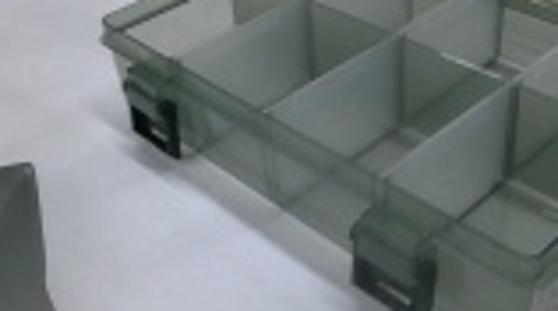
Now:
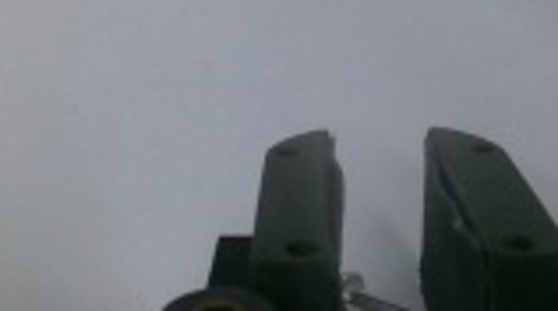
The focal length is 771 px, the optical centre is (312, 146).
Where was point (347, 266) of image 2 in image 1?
out of view
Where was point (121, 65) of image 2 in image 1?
out of view
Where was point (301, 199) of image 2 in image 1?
on the gripper
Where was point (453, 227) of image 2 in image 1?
on the gripper
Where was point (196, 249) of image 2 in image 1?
out of view
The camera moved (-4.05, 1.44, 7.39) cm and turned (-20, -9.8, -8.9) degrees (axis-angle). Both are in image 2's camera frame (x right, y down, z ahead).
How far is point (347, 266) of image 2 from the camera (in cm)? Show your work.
Match in image 1: out of view, so can't triangulate
Depth by eye: about 12.5 cm
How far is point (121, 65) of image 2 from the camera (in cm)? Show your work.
Match in image 1: out of view, so can't triangulate
Depth by eye: about 15.3 cm
